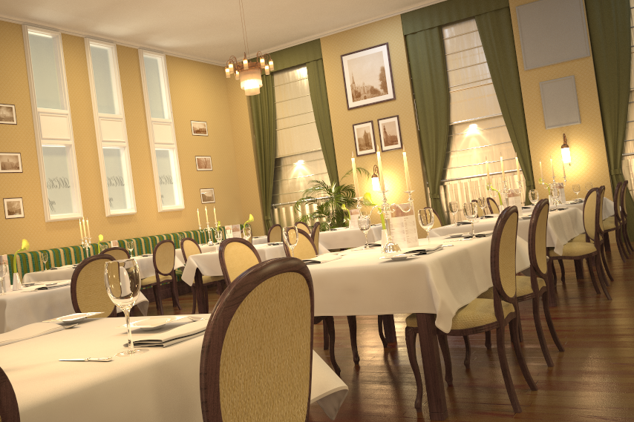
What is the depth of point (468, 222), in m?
6.30
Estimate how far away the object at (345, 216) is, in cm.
973.7
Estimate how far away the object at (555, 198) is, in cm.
660.3
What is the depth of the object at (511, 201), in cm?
657.2
